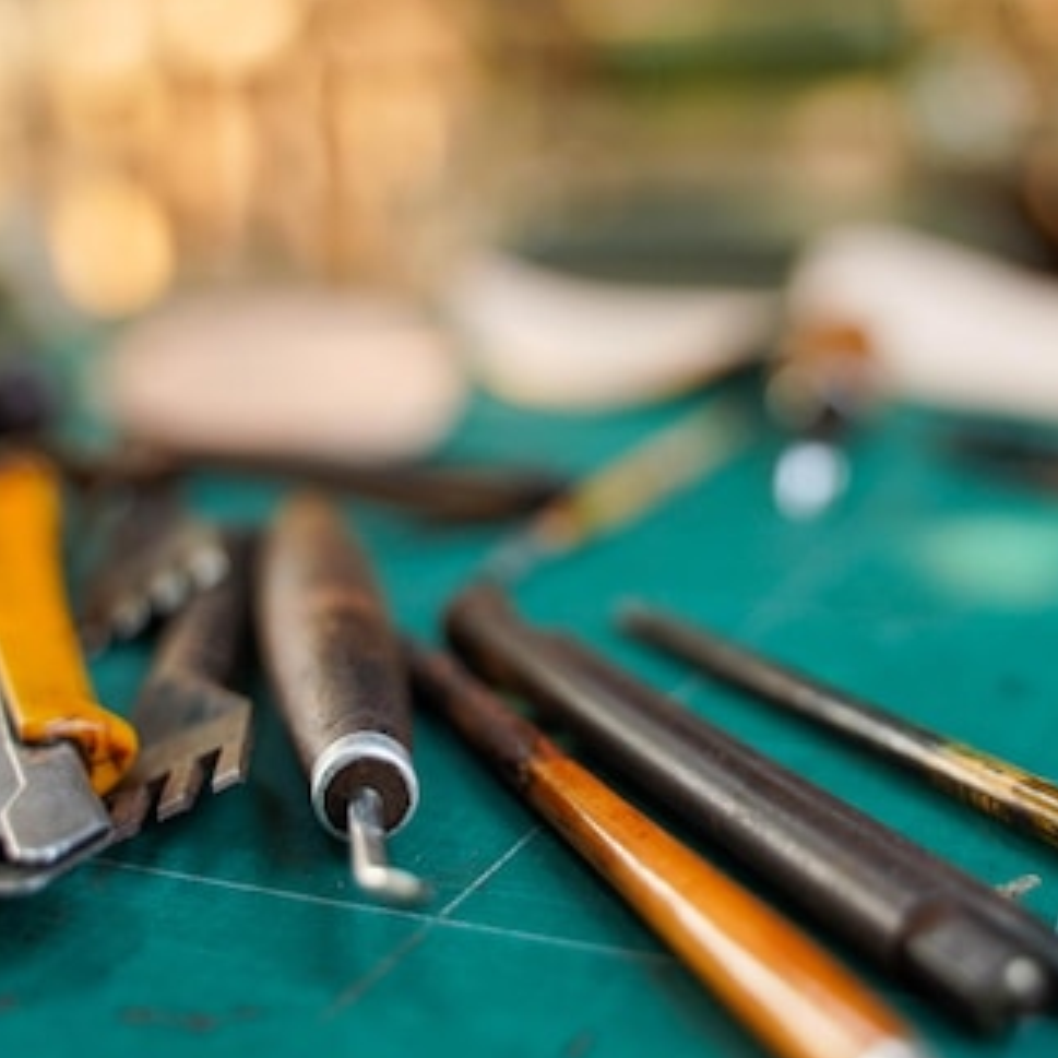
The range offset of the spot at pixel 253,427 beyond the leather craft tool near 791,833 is 11 inches.
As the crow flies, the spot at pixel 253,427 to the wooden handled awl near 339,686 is 10 inches.
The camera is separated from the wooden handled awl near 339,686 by 12 inches.
